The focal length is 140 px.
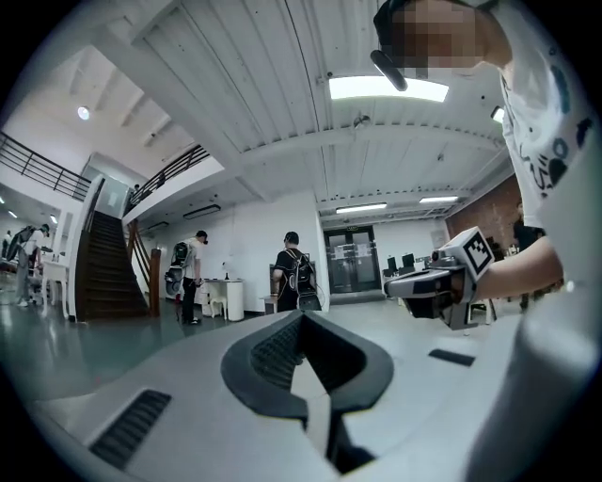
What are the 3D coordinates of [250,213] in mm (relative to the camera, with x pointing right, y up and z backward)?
(-1137, 666, -3136)

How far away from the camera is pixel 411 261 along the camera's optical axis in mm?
2679

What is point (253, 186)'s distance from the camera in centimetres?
247.6

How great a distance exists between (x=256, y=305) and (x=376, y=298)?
11.940ft

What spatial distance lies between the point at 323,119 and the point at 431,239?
4940 millimetres

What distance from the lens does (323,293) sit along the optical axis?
7.924ft

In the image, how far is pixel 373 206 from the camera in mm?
2965

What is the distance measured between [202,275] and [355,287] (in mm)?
4378

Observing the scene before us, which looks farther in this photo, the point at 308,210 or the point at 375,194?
the point at 375,194

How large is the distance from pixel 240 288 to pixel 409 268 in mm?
3613

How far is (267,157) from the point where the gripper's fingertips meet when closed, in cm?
224.0

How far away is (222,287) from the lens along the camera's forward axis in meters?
2.61

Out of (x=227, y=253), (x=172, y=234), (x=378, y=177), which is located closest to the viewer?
(x=378, y=177)

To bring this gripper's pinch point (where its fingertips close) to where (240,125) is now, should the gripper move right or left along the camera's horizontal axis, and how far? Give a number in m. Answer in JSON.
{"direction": "left", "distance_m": 0.784}

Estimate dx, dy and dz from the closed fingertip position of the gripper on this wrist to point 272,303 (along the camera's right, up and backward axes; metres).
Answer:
(-0.461, -0.953, -2.080)

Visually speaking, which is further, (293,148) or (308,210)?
(308,210)

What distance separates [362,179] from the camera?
8.964 feet

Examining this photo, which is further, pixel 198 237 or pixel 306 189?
pixel 306 189

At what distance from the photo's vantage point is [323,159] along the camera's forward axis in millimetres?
2196

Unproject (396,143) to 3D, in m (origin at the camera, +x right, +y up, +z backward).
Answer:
(1.552, 1.591, -1.757)

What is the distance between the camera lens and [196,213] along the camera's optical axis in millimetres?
2832

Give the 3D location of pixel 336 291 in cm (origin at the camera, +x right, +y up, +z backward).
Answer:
(117.2, -160.0, -439.1)

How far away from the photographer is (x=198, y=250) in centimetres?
205.2

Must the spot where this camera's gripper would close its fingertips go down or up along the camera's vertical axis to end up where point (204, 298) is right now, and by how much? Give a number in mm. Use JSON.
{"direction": "down", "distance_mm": 1116}

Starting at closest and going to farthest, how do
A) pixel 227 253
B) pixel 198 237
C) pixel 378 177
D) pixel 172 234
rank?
1. pixel 198 237
2. pixel 378 177
3. pixel 227 253
4. pixel 172 234

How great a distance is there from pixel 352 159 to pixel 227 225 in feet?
9.98

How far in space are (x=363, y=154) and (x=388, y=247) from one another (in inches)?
121.19
